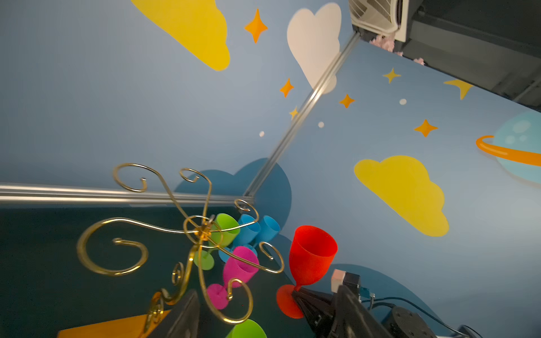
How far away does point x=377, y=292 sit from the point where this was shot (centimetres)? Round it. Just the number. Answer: 72
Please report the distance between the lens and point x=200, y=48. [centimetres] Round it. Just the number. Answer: 46
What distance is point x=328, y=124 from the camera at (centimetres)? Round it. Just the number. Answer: 84
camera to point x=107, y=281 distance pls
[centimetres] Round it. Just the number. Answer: 43
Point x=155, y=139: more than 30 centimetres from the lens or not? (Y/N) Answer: Y
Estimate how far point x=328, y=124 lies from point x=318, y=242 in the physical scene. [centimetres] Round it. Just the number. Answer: 61
